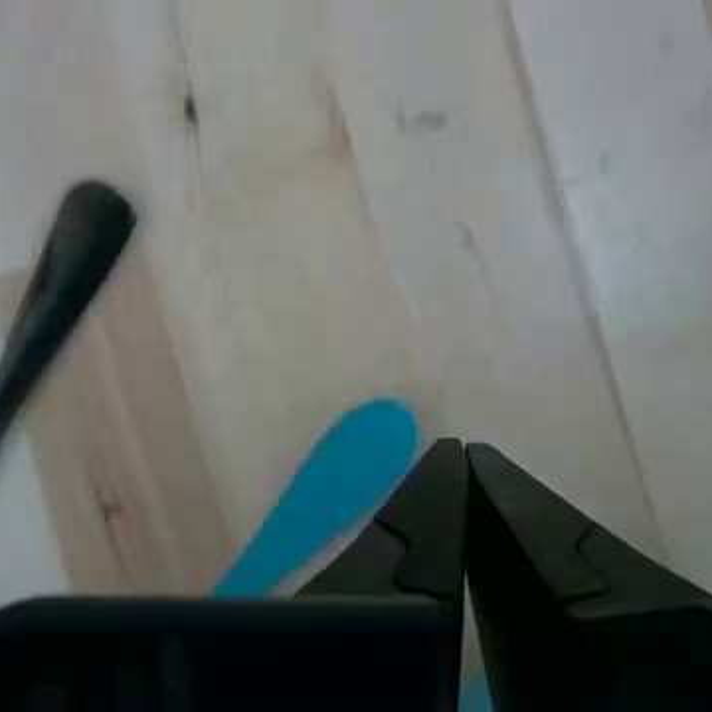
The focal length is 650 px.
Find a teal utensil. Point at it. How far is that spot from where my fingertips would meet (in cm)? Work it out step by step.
Where the fingertips would meet: at (469, 470), depth ≈ 10.9 cm
Teal utensil: at (358, 461), depth ≈ 14.7 cm
Ahead = object depth - fingertip depth = 14.7 - 10.9 = 3.8 cm
Right of the fingertips ≈ -2.1 cm
Down from the fingertips ≈ 0.4 cm
Distance = √(ahead² + right² + down²) = √(3.8² + (-2.1)² + 0.4²) = 4.4 cm
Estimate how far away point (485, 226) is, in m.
0.148
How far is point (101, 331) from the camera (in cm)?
14.9
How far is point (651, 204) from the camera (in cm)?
14.8
